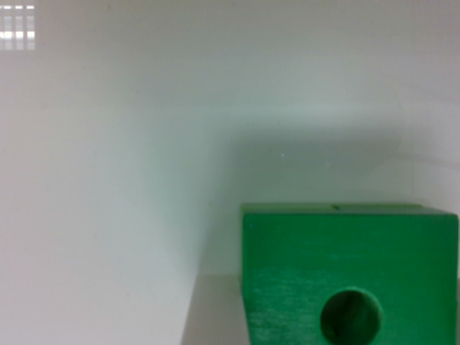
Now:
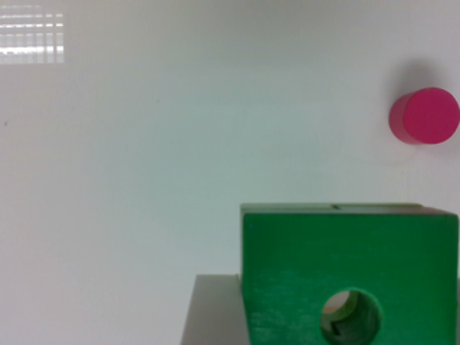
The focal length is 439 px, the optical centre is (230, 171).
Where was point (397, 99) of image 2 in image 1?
out of view
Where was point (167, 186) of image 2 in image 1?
[142, 186]
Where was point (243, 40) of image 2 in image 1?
out of view
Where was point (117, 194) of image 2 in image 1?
[38, 203]
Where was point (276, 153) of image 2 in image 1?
[362, 120]
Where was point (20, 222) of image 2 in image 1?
out of view
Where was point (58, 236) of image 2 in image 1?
out of view
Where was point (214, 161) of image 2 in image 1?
[238, 137]
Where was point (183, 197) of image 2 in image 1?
[174, 209]
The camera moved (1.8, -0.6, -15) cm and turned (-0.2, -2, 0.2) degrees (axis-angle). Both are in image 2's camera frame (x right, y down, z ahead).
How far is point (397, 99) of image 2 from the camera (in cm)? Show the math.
Same point in image 1: out of view, so can't triangulate
Depth by eye ≈ 29.5 cm
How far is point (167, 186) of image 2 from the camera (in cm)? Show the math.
Same point in image 1: (142, 186)
Lens distortion: small
Without the rotation = (142, 186) rotated by (0.2, 2, -0.2) degrees = (158, 185)
Shift in x = 158 − 167 = -9 px, too small to triangulate
Depth by eye ≈ 30.0 cm
